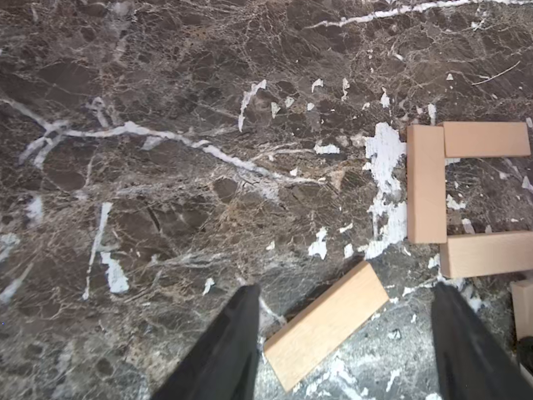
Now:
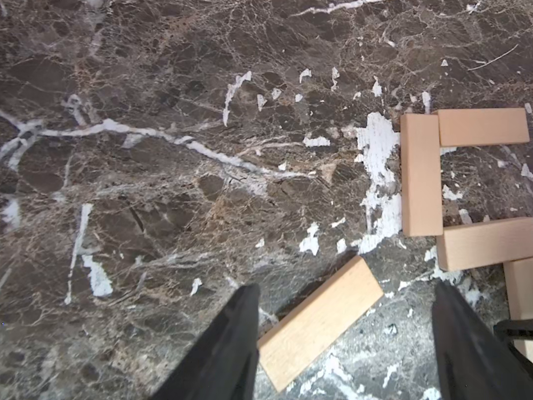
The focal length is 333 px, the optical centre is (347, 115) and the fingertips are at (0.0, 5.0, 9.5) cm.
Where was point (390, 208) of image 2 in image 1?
[395, 216]
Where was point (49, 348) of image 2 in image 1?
[66, 342]
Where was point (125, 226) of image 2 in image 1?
[143, 225]
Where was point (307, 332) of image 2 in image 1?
[315, 333]
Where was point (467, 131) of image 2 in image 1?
[471, 143]
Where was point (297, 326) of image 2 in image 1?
[305, 328]
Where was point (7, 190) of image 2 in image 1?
[31, 187]
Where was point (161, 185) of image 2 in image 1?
[177, 186]
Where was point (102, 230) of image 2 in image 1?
[120, 229]
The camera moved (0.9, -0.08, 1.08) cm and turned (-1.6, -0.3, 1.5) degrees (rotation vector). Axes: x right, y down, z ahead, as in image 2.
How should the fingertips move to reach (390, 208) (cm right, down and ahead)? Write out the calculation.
In image 1: (395, 216)
Lens distortion: small
Without the rotation = (395, 216) rotated by (1.6, 0.3, -1.5) degrees = (399, 205)
Disparity in x = 399 - 390 = 9 px, too small to triangulate
Depth by eye ≈ 26.4 cm
Right of the camera ≈ 3.4 cm
Down from the camera ≈ 6.9 cm
Offset = (right, down, depth) - fingertips = (3.4, 6.9, 26.4) - (0.0, 5.0, 9.5) = (3.4, 1.9, 16.9) cm
Between the fingers? no
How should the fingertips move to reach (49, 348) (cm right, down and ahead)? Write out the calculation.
In image 1: (66, 342)
Lens distortion: small
Without the rotation = (66, 342) rotated by (1.6, 0.3, -1.5) degrees = (80, 335)
Disparity in x = 80 - 49 = 31 px
Pixels from centre = 80 - 347 = -267 px
Depth = (focal length · move right - pixels from centre · move ahead) / disparity = (333 · 0.9 - (-267) · 1.08) / 31 = (299.7 - (-288.36)) / 31 = 588.06 / 31 = 19.0 cm
Right of the camera ≈ -17.1 cm
Down from the camera ≈ 12.5 cm
Offset = (right, down, depth) - fingertips = (-17.1, 12.5, 19.0) - (0.0, 5.0, 9.5) = (-17.1, 7.5, 9.5) cm
Between the fingers? no
